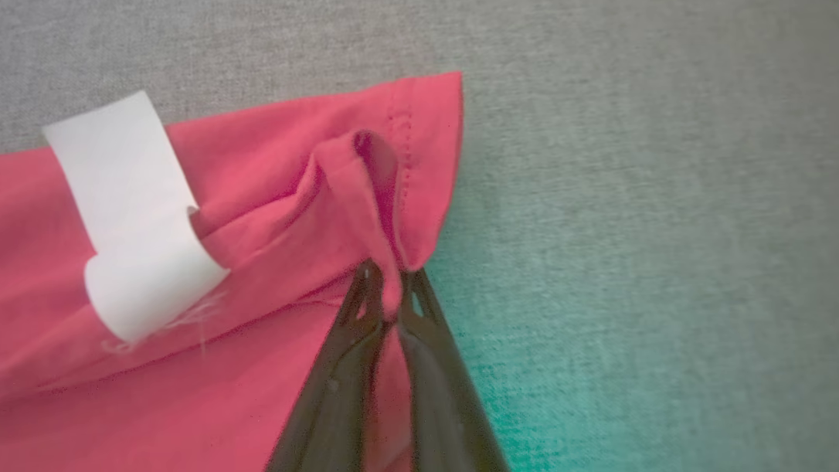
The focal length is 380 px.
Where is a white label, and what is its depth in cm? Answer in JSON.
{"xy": [128, 215], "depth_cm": 9.1}
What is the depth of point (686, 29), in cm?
12.4
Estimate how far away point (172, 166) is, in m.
0.095
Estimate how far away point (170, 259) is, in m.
0.081
